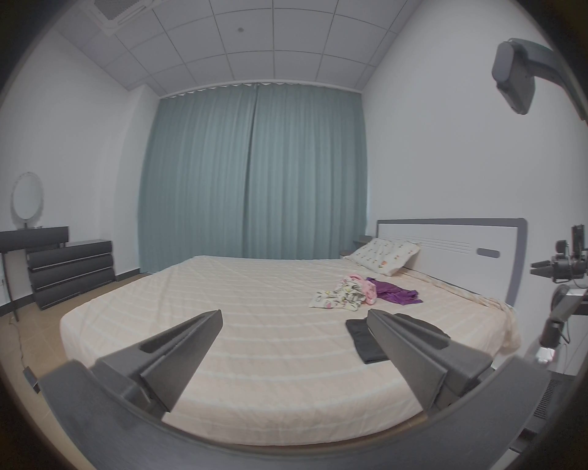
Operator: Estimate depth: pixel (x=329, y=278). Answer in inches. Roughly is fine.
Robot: ~43 inches
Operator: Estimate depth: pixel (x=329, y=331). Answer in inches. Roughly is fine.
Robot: ~20 inches
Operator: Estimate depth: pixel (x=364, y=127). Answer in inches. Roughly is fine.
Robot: ~76 inches
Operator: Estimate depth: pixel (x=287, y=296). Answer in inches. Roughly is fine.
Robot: ~31 inches
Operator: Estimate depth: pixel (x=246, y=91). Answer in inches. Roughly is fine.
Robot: ~70 inches
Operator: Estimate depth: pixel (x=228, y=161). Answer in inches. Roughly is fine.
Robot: ~73 inches
